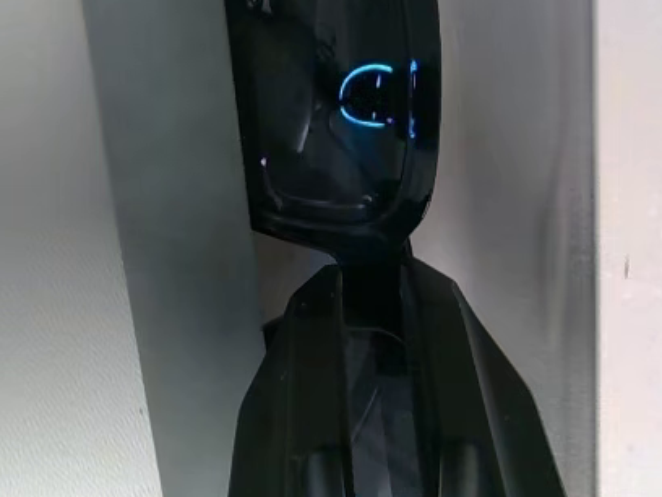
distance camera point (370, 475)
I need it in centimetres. It's 13.2 centimetres away.
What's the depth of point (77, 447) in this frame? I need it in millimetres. 145 millimetres, roughly.
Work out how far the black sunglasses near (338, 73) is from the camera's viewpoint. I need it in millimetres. Its depth is about 122 millimetres.
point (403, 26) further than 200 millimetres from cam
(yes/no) No
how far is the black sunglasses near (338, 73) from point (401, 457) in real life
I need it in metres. The distance is about 0.078 metres.
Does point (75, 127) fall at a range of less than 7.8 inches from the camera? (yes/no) Yes
